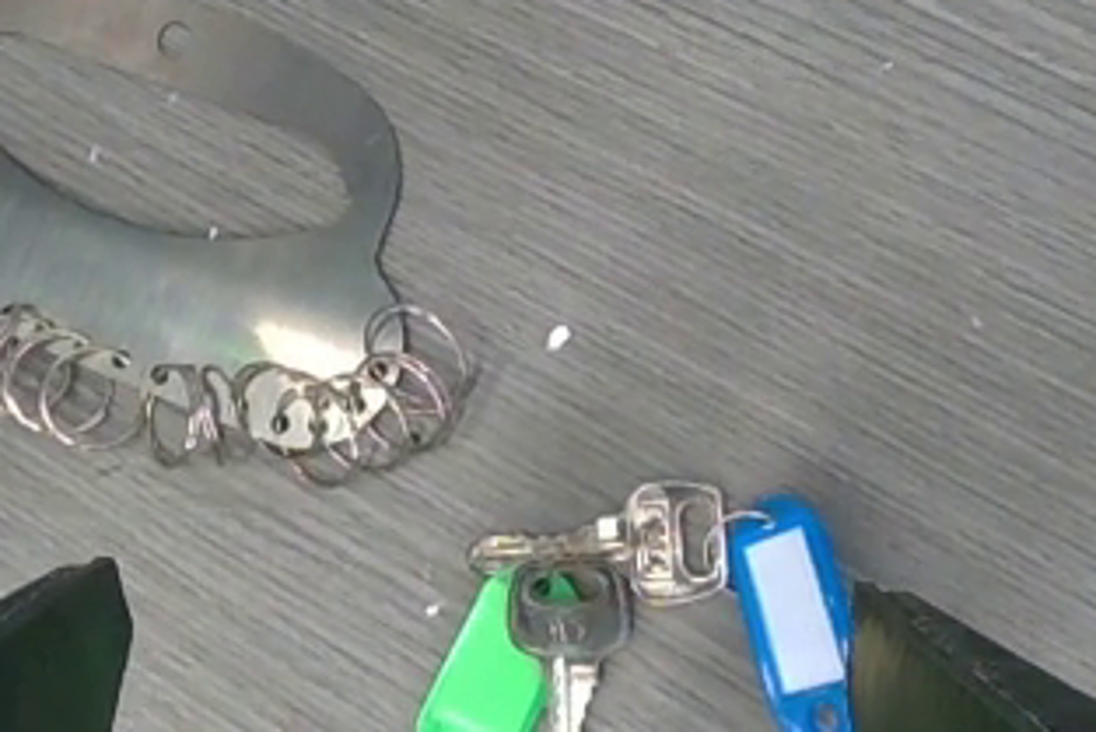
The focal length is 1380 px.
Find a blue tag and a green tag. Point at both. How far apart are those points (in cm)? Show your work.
Blue tag: pixel (796, 600), depth ~ 25.7 cm
Green tag: pixel (477, 716), depth ~ 27.8 cm
Gap across the image ~ 6.5 cm
Depth gap = 27.8 - 25.7 = 2.1 cm
Distance = sqrt(gap across the image**2 + depth gap**2) = sqrt(6.5**2 + 2.1**2) = 6.8 cm
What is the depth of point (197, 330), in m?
0.297
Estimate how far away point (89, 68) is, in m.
0.304
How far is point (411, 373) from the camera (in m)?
0.286
